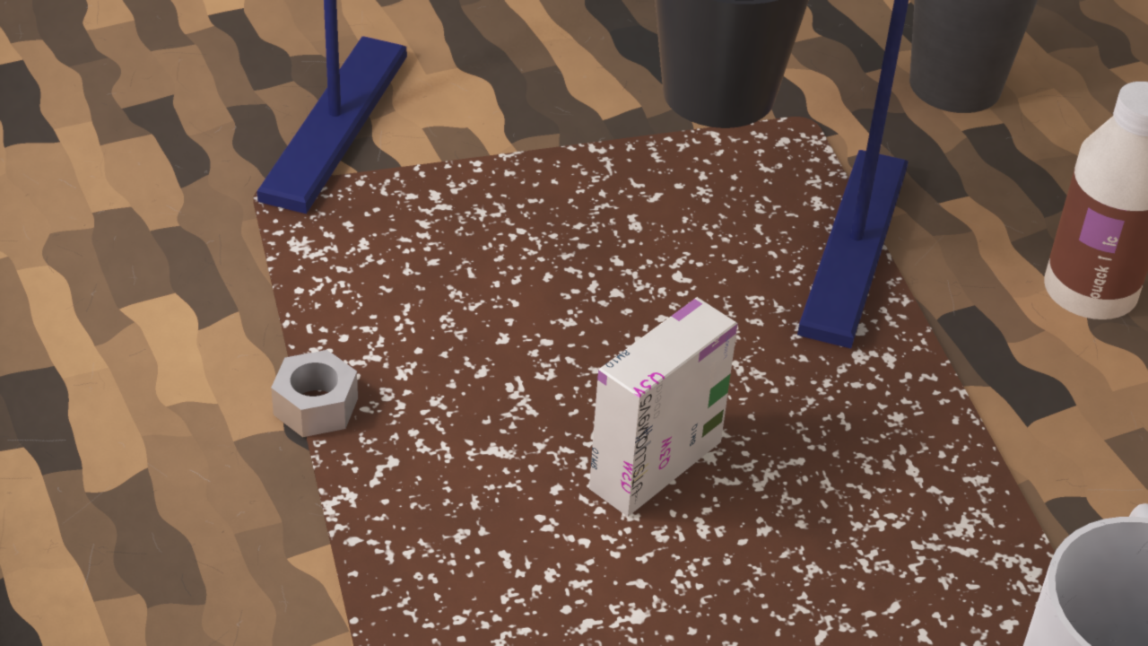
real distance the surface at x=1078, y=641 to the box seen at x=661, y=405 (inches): 9.1
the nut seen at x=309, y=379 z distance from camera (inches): 41.3
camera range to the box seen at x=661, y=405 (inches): 38.1
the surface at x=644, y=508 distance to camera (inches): 39.7
